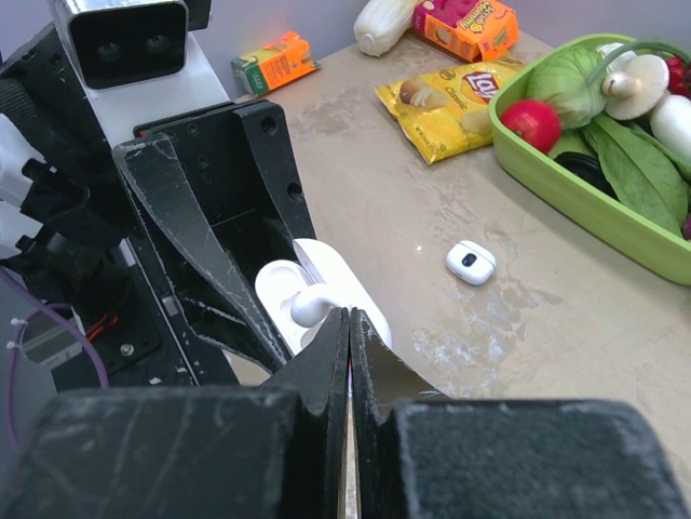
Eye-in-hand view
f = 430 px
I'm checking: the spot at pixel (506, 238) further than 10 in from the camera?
Yes.
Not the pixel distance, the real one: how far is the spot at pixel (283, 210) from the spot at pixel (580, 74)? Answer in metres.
0.490 m.
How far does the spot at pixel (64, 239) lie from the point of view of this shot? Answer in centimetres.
38.8 cm.
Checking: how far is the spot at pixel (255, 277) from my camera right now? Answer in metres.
0.227 m.
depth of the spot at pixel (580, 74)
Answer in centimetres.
51.3 cm.
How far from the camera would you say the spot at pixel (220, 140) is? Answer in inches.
7.7 in.
